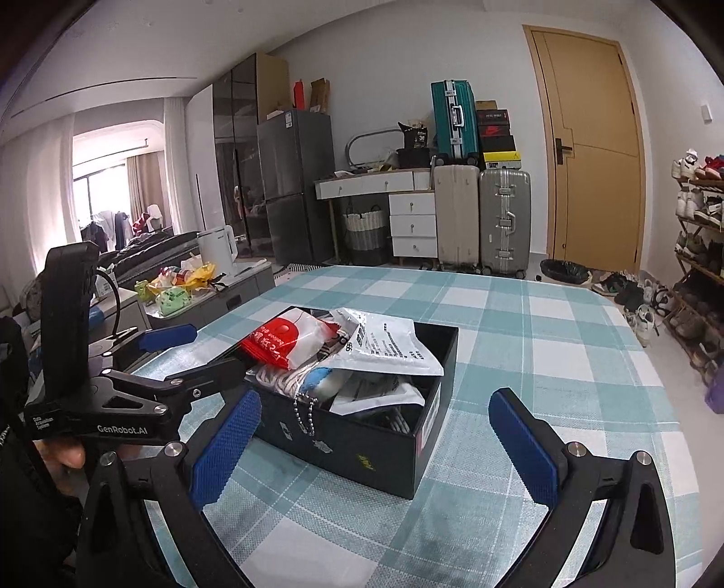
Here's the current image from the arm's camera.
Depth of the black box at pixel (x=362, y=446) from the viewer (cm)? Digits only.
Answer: 14.7
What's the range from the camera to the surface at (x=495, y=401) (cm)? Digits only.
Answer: 10.1
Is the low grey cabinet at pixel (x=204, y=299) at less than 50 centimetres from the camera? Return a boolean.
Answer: False
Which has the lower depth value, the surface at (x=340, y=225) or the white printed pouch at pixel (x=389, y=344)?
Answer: white printed pouch at pixel (x=389, y=344)
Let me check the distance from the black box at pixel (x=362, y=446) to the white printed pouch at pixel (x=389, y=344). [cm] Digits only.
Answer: 6.8
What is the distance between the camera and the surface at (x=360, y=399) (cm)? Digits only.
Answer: 16.5
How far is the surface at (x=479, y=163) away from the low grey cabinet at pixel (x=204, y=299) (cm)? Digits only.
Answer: 178.1
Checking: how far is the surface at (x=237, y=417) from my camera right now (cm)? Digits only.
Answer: 8.4
